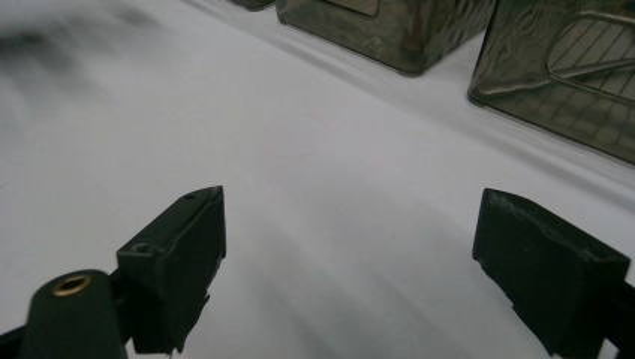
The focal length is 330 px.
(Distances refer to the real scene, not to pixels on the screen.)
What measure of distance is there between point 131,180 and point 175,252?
13.2 centimetres

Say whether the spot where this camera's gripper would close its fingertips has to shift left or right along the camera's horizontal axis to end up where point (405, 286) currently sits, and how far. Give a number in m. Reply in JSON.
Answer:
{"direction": "right", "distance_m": 0.025}

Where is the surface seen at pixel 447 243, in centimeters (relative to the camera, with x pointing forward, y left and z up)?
(13.8, -5.5, -2.7)

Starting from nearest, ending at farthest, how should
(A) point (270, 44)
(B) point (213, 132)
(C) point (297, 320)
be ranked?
(C) point (297, 320)
(B) point (213, 132)
(A) point (270, 44)

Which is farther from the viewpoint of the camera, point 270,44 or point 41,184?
point 270,44

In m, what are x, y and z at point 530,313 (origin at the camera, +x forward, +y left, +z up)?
(0.074, -0.049, -0.031)

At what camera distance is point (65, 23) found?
1.055ft

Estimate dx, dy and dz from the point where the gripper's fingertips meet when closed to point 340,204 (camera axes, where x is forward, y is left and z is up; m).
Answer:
(0.043, -0.002, -0.005)

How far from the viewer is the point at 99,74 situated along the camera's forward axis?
25.3 cm

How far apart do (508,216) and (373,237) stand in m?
0.067

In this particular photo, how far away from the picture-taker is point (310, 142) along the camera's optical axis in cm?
18.5

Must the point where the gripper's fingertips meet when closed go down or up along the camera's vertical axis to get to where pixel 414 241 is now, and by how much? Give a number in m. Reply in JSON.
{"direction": "down", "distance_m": 0.020}

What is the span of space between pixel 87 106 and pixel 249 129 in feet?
0.404

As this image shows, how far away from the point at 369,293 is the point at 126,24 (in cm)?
33.8

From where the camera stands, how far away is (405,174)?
165 millimetres

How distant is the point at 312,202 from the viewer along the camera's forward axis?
0.514 feet

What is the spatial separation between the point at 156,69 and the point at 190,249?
22.8 cm

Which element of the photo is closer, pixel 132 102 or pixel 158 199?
pixel 158 199

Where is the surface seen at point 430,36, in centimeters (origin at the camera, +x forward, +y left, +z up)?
(20.4, -7.1, 9.0)

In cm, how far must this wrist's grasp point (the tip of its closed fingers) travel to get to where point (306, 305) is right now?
4.5

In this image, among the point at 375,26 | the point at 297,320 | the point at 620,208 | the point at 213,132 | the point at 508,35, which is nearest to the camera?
the point at 297,320

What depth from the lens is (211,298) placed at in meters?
0.129

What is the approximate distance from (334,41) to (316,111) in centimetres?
8.4

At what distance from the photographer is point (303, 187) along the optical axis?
0.163 meters

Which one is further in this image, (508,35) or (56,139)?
(56,139)

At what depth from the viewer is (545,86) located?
16.6 cm

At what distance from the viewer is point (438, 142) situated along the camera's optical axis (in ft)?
0.584
